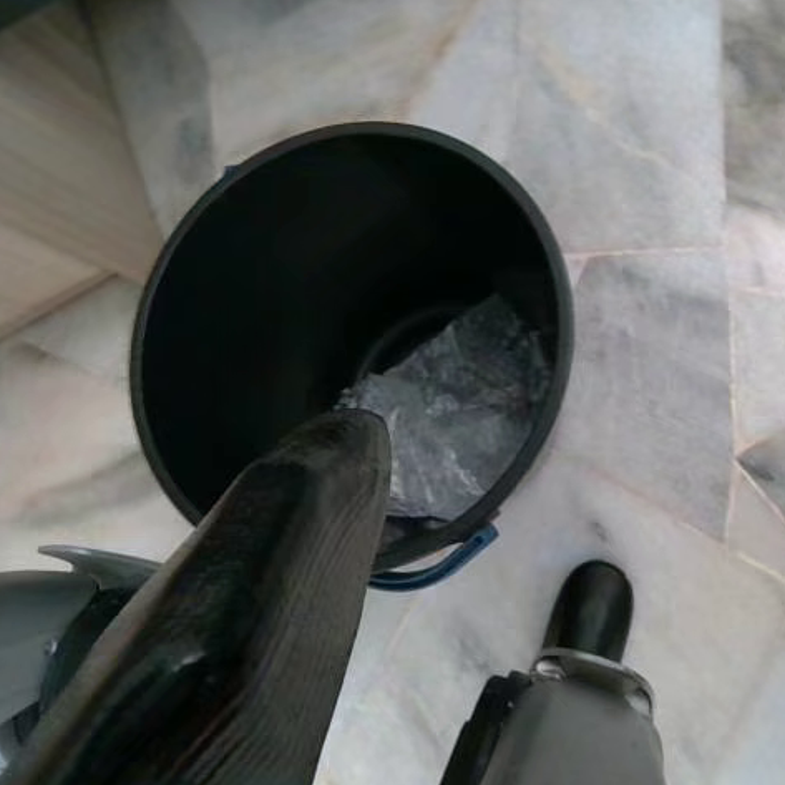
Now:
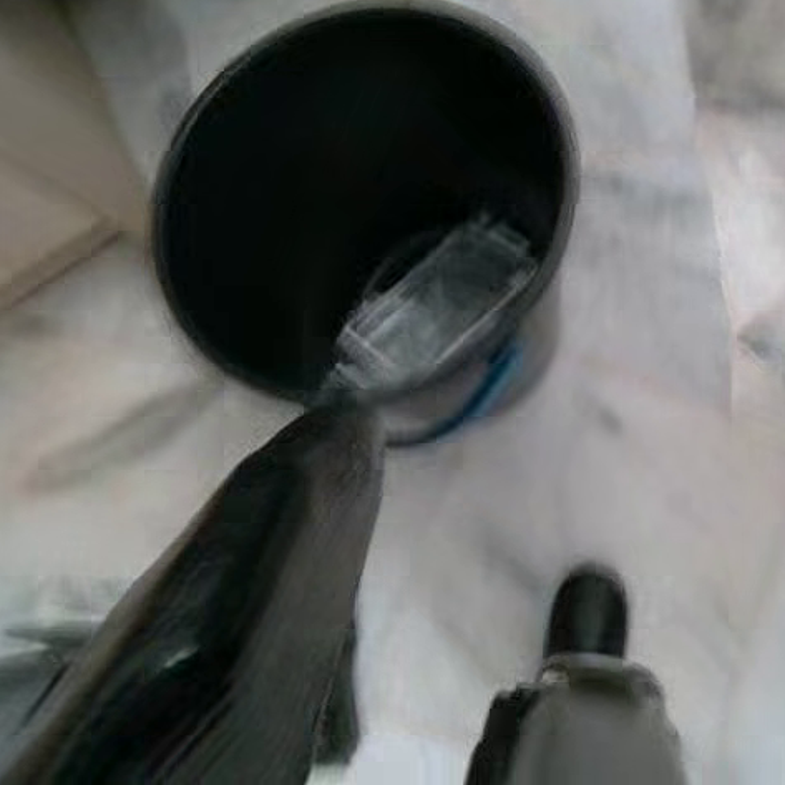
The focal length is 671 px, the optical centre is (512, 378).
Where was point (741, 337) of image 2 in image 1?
[743, 458]
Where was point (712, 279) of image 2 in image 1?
[721, 393]
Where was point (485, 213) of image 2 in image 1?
[490, 301]
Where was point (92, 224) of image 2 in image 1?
[93, 271]
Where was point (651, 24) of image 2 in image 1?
[686, 108]
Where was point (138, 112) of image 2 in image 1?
[154, 140]
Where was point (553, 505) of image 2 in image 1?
[531, 610]
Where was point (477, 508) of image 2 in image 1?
[454, 603]
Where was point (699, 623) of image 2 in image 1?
[667, 752]
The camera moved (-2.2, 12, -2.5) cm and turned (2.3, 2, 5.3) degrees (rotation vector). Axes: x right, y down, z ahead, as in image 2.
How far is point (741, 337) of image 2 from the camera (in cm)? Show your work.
Same point in image 1: (743, 458)
Lens distortion: small
With the camera's turn undone = (743, 458) rotated by (-2.3, -2, -5.3) degrees = (726, 464)
Disparity in y = 464 − 337 = 127 px
Pixels from centre = 464 − 378 = 86 px
Depth = (focal length × move down − pixels from centre × move ahead) ÷ disparity = (671 × 12 − 86 × (-2.5)) ÷ 127 = (8052 − (-215)) ÷ 127 = 8267 ÷ 127 = 65.1 cm
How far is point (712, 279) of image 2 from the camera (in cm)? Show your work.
Same point in image 1: (721, 393)
Lens distortion: small
With the camera's turn undone = (721, 393) rotated by (-2.3, -2, -5.3) degrees = (698, 402)
Disparity in y = 402 − 279 = 123 px
Pixels from centre = 402 − 378 = 24 px
Depth = (focal length × move down − pixels from centre × move ahead) ÷ disparity = (671 × 12 − 24 × (-2.5)) ÷ 123 = (8052 − (-60)) ÷ 123 = 8112 ÷ 123 = 66.0 cm
